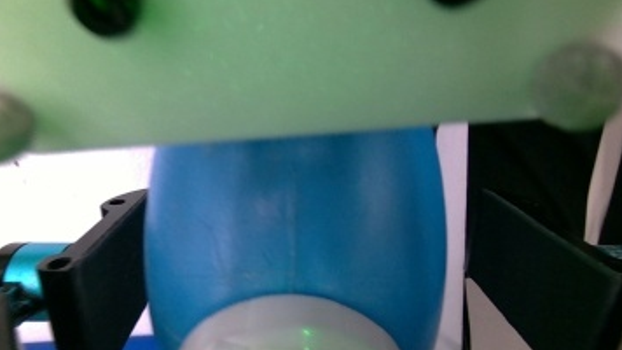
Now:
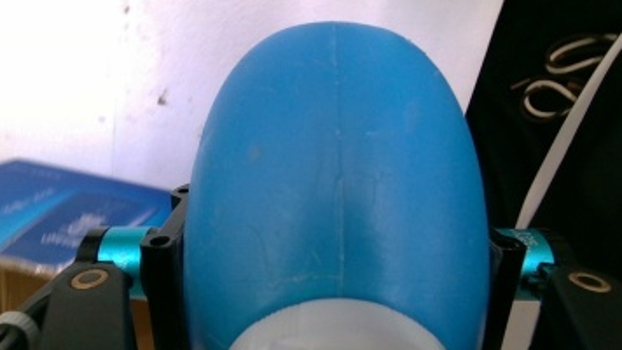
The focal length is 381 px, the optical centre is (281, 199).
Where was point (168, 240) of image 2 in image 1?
on the gripper
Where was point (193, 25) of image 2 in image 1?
[92, 154]
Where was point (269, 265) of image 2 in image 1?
moved
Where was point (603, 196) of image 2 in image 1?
out of view
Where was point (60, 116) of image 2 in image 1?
out of view
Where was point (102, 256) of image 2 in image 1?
on the gripper
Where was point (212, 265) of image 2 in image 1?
moved
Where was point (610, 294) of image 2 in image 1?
on the gripper
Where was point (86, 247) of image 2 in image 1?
on the gripper
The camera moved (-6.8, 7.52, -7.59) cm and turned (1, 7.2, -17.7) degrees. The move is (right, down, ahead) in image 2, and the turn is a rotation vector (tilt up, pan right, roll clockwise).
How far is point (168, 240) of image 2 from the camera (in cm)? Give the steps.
Same point in image 1: it moves with the camera, so can't triangulate
Estimated depth ≈ 8.4 cm
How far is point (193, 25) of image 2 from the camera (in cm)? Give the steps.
Same point in image 1: (92, 154)
Lens distortion: small
With the camera's turn undone = (92, 154) rotated by (-1, -7.2, 17.7) degrees = (54, 91)
Shift in x = 54 − 193 = -139 px
Pixels from centre = 54 − 281 = -227 px
Depth = (focal length × move right − pixels from centre × move ahead) / shift = (381 × (-6.8) − (-227) × (-7.59)) / (-139) = (-2590.8 − 1722.93) / (-139) = -4313.73 / (-139) = 31.0 cm
